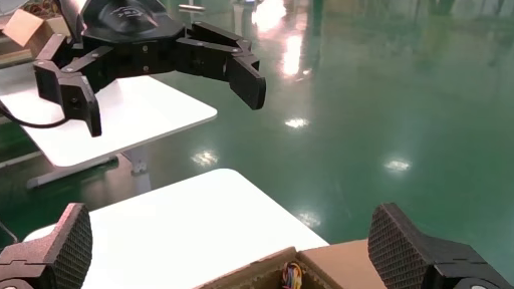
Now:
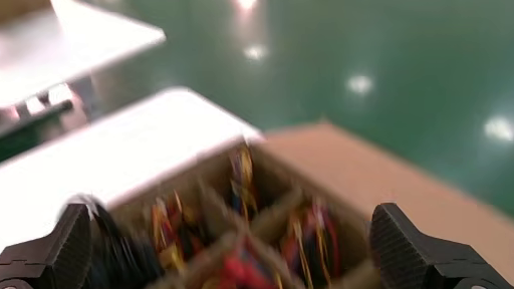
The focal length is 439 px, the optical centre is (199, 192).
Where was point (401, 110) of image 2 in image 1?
[439, 203]
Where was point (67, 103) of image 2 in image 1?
[112, 156]
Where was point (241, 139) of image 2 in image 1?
[293, 253]
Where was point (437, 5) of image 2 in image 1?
[481, 100]
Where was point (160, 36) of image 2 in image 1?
[213, 114]
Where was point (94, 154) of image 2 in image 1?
[142, 225]
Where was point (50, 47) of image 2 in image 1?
[110, 113]
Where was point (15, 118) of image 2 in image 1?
[63, 167]
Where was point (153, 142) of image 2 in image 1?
[198, 221]
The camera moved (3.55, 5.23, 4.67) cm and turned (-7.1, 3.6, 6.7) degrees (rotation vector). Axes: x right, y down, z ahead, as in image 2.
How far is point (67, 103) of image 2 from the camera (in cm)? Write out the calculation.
Same point in image 1: (112, 156)
Lens distortion: small
Without the rotation = (112, 156) rotated by (7.1, -3.6, -6.7) degrees = (74, 112)
Parallax in y = 112 - 103 = 9 px, too small to triangulate
Depth ≈ 241.5 cm
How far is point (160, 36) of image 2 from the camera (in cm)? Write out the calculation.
Same point in image 1: (213, 114)
Lens distortion: small
Without the rotation = (213, 114) rotated by (7.1, -3.6, -6.7) degrees = (173, 57)
Parallax in y = 57 - 36 = 21 px
Pixels from centre = 57 - 192 = -135 px
Depth = (focal length × move down - pixels from centre × move ahead) / parallax = (439 × 5.23 - (-135) × 4.67) / 21 = (2295.97 - (-630.45)) / 21 = 2926.42 / 21 = 139.4 cm
